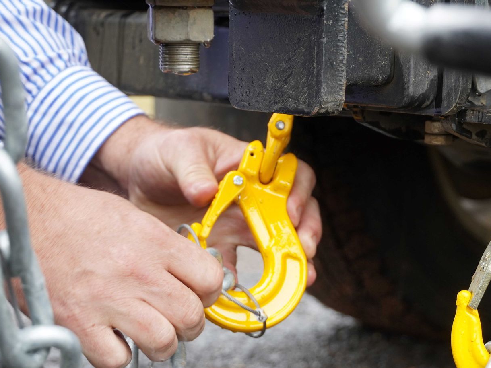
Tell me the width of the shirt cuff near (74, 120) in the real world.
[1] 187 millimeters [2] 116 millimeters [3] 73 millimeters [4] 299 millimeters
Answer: 3
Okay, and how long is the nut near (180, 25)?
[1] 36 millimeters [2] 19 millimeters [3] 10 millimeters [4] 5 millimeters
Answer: 1
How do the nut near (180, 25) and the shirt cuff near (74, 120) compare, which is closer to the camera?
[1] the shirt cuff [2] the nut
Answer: 2
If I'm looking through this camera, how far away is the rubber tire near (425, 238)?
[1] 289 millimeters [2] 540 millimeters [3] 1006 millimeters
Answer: 3
